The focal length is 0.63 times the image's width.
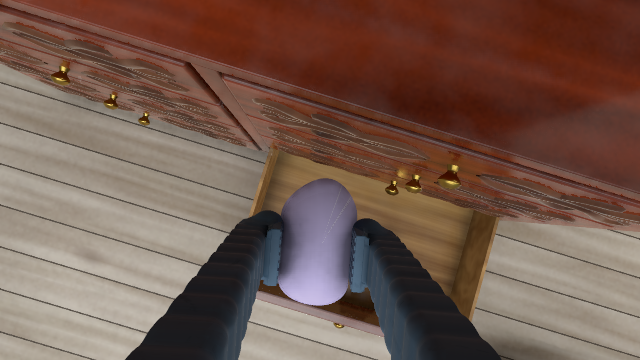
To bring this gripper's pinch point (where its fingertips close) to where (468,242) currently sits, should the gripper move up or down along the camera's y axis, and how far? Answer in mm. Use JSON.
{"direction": "down", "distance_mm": 87}

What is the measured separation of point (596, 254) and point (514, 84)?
2.908 feet

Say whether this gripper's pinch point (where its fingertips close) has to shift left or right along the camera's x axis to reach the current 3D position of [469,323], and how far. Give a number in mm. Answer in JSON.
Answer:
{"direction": "right", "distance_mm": 54}

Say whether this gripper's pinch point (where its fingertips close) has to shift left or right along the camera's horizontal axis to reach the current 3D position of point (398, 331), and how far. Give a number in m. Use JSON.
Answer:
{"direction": "right", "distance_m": 0.033}

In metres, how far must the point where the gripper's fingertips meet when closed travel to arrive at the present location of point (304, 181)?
0.620

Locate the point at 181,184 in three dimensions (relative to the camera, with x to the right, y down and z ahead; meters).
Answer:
(-0.331, 0.011, 0.983)

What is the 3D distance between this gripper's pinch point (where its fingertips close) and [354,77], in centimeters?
13.9

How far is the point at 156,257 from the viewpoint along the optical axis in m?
0.971

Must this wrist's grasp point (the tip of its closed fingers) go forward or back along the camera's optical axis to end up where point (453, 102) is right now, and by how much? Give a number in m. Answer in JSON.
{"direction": "forward", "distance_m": 0.031}

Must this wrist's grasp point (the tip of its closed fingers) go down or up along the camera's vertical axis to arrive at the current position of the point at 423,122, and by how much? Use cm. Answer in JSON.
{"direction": "up", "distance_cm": 9.6}

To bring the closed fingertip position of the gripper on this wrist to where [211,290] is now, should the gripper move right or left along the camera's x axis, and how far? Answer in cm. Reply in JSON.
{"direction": "left", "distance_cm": 3.7}

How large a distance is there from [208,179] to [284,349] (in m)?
0.440

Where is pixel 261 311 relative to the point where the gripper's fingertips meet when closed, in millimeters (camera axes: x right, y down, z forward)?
(-135, 260, 672)

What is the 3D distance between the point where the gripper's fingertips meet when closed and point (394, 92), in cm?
13.9

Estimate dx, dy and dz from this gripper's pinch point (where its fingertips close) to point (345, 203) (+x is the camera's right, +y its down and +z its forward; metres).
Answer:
(0.021, -0.034, -0.008)

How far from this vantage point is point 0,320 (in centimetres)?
95.2

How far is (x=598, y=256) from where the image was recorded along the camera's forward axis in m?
1.004

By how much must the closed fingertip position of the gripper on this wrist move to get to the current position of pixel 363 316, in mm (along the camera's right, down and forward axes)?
(89, 221, 517)

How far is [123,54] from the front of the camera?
0.376m

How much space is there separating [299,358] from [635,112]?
848mm
